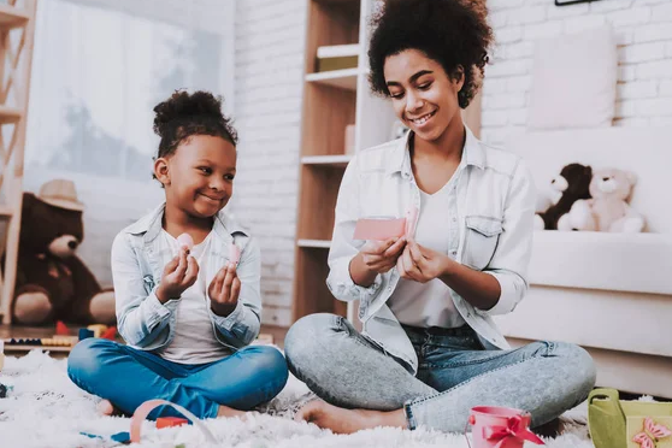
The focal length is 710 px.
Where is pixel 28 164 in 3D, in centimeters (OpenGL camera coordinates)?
(-148, 29, -341)

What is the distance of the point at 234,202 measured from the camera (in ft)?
13.7

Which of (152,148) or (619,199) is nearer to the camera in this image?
(619,199)

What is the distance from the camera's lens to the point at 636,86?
2757mm

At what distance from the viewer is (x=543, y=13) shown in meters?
3.01

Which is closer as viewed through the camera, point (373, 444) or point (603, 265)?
point (373, 444)

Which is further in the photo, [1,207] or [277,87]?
[277,87]

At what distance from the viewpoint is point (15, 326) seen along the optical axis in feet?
9.68

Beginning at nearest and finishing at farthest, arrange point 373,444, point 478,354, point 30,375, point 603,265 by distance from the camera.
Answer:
1. point 373,444
2. point 478,354
3. point 30,375
4. point 603,265

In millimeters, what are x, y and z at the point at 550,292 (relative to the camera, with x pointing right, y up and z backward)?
(683, -216, -2249)

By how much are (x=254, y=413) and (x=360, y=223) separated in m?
0.43

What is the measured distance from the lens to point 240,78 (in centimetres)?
424

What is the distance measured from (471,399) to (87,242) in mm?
2747

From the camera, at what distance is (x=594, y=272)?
213 cm

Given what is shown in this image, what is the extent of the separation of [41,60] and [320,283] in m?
1.73

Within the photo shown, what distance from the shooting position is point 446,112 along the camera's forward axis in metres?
1.56

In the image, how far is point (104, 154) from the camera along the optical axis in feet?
12.0

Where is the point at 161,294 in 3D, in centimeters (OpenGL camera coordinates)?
(-35, -14, -142)

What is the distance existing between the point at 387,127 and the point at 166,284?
2.03 m

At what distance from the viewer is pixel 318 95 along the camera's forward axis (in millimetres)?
3399

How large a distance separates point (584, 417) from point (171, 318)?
0.96 m

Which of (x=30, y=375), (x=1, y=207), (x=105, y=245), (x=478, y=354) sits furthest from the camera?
(x=105, y=245)

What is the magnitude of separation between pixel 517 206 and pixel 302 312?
191 centimetres
